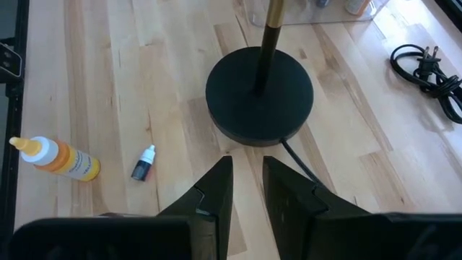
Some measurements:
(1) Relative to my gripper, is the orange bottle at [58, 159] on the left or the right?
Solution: Left.
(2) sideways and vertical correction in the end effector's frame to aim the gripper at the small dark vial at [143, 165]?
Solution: 12.3 centimeters to the left, 9.5 centimeters down.
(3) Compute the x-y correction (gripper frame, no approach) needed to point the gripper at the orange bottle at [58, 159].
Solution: 19.2 centimeters to the left, 6.1 centimeters down.
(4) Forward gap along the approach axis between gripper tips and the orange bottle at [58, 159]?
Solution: Roughly 12.3 centimeters.
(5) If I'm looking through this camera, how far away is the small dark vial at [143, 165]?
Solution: Roughly 30.2 centimeters.
